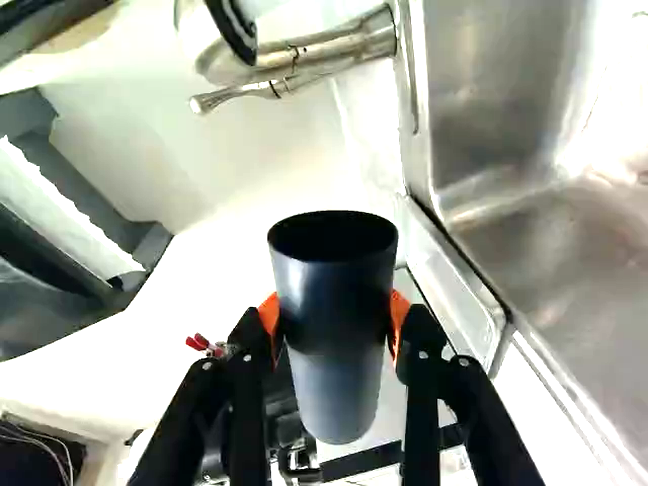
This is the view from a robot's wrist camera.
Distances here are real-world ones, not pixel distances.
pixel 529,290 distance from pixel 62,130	0.738 metres
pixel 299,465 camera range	0.741 metres
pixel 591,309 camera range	0.254 metres
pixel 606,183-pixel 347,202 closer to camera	Pixel 606,183
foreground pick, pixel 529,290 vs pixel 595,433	Pixel 595,433
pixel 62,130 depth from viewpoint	0.389 metres
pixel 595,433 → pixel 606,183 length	0.296 metres
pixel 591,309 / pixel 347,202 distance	0.431 metres
